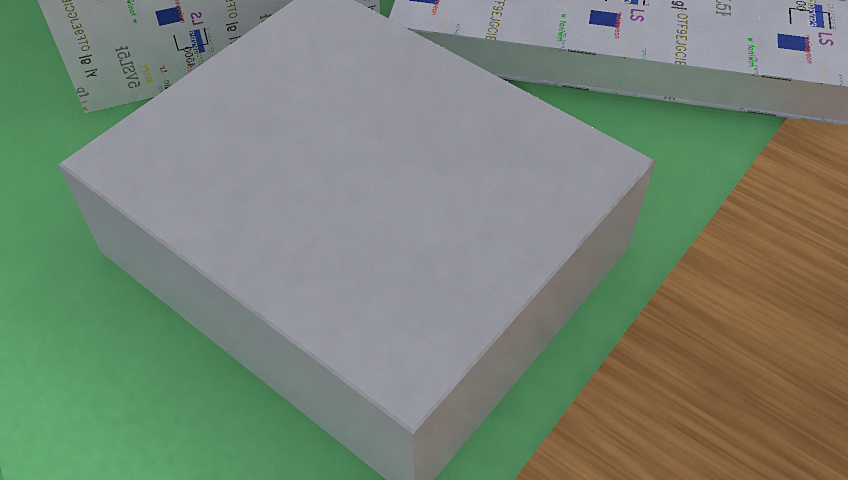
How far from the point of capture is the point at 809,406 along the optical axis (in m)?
0.284

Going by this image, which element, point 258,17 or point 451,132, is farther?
point 258,17

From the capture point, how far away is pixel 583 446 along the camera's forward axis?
0.906 ft

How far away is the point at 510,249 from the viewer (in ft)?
0.867

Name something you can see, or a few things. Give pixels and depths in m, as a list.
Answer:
- box (363,223): 0.270 m

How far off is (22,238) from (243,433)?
4.74 inches

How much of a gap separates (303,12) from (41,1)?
3.73 inches

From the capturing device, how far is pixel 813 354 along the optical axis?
0.971ft

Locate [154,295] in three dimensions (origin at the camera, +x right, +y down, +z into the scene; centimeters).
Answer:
(-9.5, 2.0, 31.3)

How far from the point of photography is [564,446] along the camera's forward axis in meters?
0.276

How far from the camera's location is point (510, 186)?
279mm

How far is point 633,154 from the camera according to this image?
0.943ft

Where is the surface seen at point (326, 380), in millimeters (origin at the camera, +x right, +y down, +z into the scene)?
(-27, 39, 247)

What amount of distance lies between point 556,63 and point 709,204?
0.086 metres

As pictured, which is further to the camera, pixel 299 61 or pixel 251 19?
pixel 251 19

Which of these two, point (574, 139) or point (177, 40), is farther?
point (177, 40)

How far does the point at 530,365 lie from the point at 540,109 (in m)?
0.086

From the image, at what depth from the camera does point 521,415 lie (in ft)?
0.934
